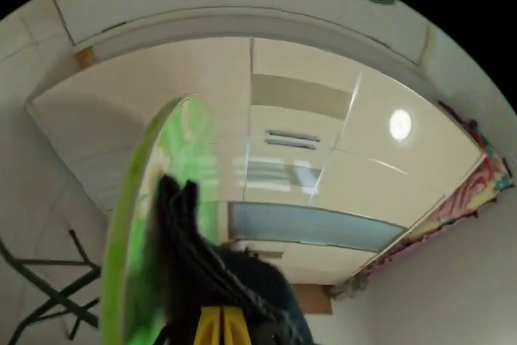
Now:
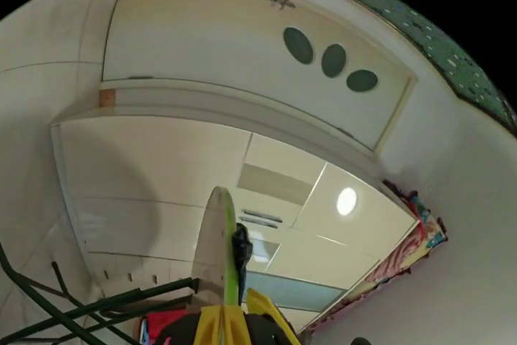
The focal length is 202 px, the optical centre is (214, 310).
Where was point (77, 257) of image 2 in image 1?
[99, 218]
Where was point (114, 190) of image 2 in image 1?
[113, 140]
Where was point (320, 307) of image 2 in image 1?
[377, 246]
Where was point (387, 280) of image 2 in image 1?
[452, 222]
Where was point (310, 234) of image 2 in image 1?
[359, 157]
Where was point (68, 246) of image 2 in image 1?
[85, 209]
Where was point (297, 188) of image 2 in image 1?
[332, 98]
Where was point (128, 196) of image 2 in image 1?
[129, 142]
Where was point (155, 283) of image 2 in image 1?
hidden
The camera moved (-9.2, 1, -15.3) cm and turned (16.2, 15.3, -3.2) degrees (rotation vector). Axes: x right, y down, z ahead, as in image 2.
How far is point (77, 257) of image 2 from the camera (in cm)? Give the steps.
In image 1: (99, 218)
Lens distortion: too large to triangulate
Estimated depth ≈ 119.9 cm
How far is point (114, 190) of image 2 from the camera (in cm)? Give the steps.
In image 1: (113, 140)
Lens distortion: too large to triangulate
Estimated depth ≈ 86.6 cm
